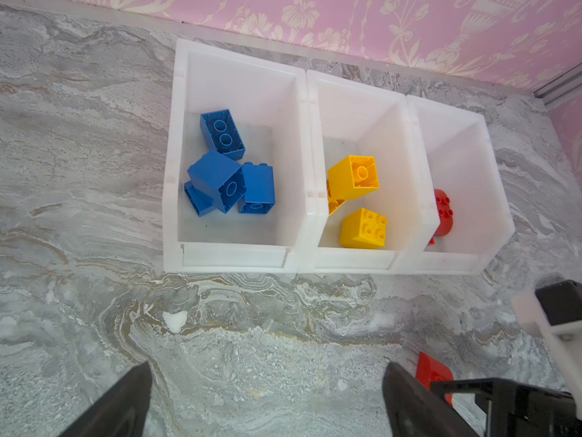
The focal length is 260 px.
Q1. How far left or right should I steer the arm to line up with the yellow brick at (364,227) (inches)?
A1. 4 to the right

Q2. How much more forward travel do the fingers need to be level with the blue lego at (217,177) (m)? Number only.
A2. 0.16

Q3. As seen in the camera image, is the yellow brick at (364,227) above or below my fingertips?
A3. Above

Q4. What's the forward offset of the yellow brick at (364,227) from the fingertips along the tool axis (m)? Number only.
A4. 0.18

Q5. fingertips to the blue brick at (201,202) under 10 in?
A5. Yes

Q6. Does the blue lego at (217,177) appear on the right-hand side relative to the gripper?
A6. No

